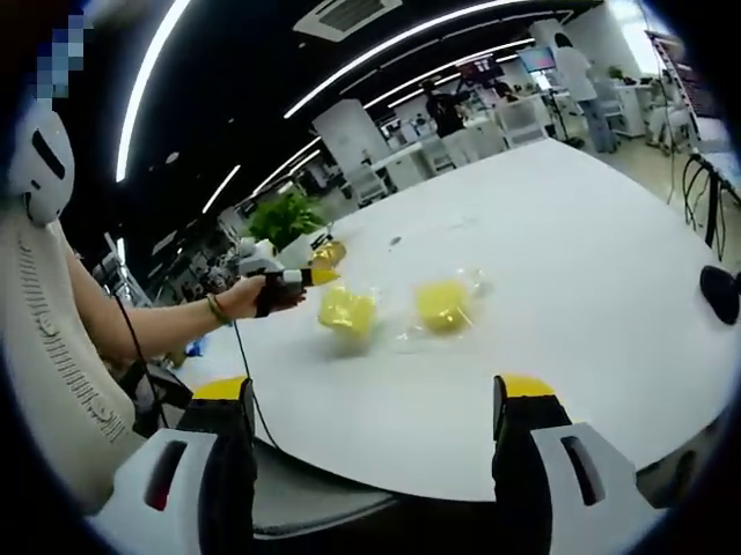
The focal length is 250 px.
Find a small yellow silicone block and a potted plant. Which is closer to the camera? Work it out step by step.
Small yellow silicone block: at (345, 312), depth ~ 43.7 cm
Potted plant: at (284, 220), depth ~ 87.8 cm
Comparison: 43.7 < 87.8
Closer: small yellow silicone block
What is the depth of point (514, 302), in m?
0.305
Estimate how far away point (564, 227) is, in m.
0.347
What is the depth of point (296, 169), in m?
5.070
